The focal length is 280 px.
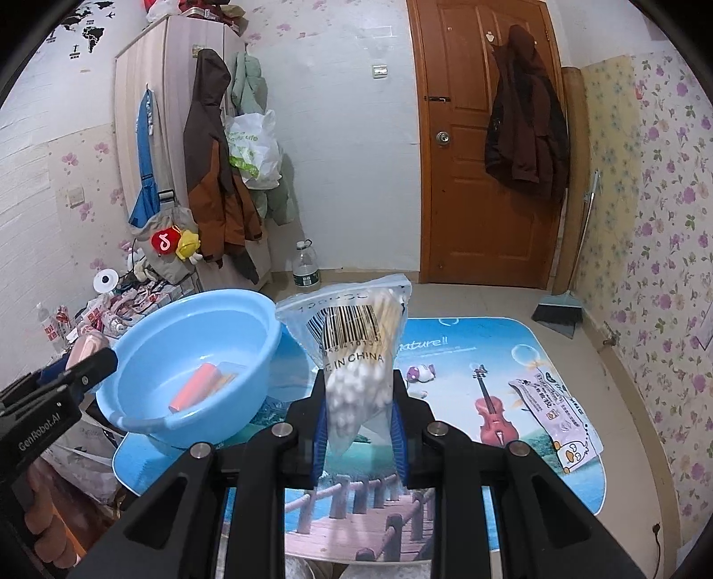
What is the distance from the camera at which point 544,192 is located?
109.7cm

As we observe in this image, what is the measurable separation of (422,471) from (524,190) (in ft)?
5.35

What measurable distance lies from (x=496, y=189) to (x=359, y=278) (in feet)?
3.37

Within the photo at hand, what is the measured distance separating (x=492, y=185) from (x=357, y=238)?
0.89m

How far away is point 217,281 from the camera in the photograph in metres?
1.22

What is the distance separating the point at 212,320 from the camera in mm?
374

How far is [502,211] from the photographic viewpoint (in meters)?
1.38

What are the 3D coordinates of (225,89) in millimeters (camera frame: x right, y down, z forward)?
(-565, -924, 783)

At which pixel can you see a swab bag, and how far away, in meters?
[356,356], 0.113 meters

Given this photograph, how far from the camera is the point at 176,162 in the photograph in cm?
81.8

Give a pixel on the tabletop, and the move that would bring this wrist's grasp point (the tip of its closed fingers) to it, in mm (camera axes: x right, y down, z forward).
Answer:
(407, 514), offset (43, 147, 55)

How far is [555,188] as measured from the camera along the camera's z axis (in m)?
1.09

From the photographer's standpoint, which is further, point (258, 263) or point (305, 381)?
point (258, 263)

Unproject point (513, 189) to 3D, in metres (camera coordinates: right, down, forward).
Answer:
(0.899, -0.673, 1.287)

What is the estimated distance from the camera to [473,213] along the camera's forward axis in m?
1.42

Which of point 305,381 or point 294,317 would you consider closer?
point 294,317

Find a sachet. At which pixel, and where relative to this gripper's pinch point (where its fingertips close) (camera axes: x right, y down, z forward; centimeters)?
(550, 414), offset (22.3, 9.1, 11.0)

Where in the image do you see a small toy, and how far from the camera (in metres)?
[421, 372], 0.325 metres

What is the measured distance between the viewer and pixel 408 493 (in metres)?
0.20

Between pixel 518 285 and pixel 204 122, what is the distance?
1.98 m
